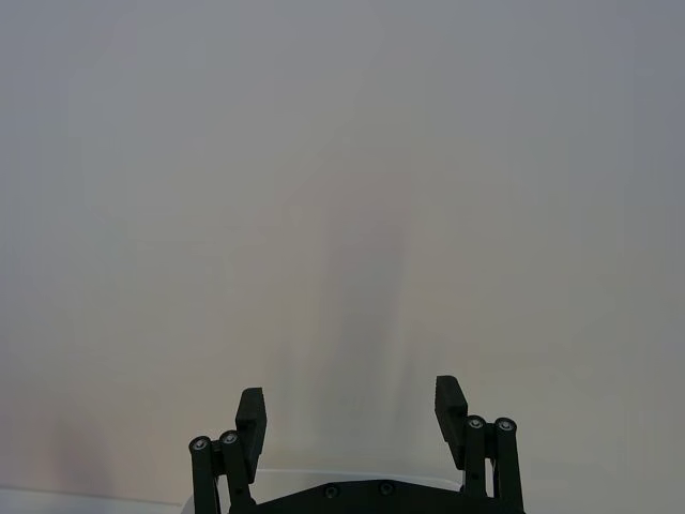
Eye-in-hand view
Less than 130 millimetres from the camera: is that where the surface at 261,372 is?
nope

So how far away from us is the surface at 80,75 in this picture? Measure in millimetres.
201

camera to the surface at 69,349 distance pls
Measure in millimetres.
288

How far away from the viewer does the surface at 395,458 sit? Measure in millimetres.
315

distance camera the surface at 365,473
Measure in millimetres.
312

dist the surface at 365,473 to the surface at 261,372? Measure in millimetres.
113

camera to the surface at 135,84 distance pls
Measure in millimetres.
201

